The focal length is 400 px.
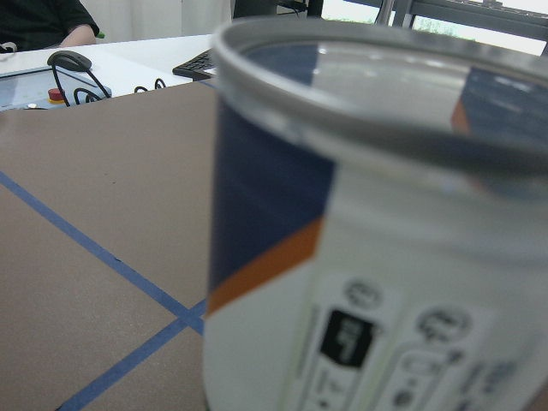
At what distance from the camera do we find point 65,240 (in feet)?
1.081

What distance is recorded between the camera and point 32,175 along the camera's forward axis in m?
0.402

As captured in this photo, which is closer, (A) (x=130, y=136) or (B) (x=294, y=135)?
(B) (x=294, y=135)

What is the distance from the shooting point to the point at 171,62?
1197mm

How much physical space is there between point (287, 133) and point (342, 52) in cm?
10.2

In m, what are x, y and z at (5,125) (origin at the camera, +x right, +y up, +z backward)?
(-0.329, 0.100, -0.485)

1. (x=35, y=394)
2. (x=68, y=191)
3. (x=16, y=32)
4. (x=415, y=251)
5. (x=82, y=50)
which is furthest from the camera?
(x=16, y=32)

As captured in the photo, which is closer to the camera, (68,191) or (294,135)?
(294,135)

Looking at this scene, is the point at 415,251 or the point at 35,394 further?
the point at 35,394

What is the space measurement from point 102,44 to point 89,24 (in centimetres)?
29.1

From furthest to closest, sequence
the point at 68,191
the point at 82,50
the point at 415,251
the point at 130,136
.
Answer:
the point at 82,50
the point at 130,136
the point at 68,191
the point at 415,251

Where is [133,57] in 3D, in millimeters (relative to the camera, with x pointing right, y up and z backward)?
(-422, 447, -1189)

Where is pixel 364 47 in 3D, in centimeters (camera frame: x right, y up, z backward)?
(4.6, 8.1, -20.1)

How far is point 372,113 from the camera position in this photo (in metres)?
0.112

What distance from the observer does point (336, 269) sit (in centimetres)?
10.6

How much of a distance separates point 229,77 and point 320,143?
4.6 centimetres

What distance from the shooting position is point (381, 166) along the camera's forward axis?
0.111m

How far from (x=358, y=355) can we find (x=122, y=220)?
0.302 meters

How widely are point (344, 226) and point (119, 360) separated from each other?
199 mm

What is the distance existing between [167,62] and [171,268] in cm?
102.8

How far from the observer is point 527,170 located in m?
0.114

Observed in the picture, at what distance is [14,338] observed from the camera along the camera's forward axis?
9.74 inches

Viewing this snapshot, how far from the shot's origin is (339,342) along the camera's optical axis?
0.352 feet
